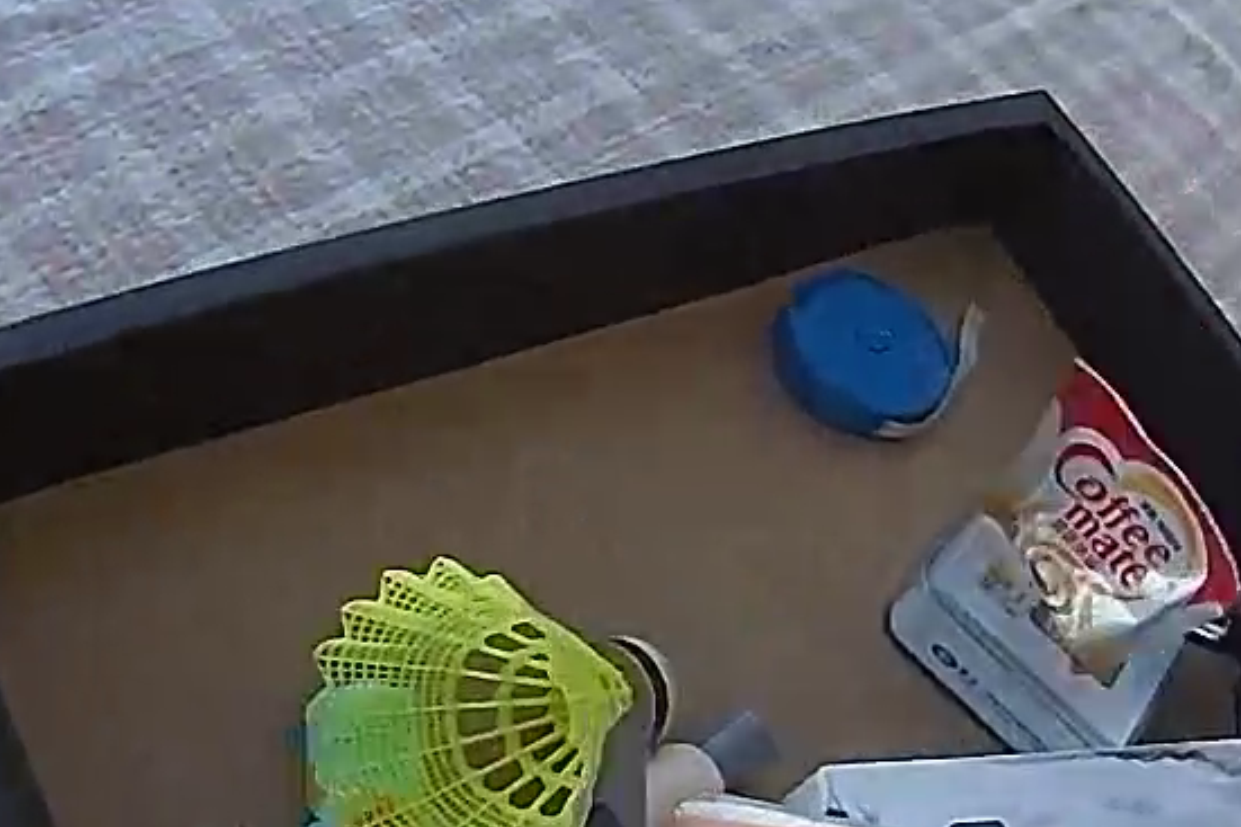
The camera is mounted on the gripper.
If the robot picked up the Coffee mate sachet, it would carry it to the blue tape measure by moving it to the left in the frame.
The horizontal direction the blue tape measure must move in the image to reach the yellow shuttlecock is left.
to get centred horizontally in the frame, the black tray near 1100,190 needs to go left.
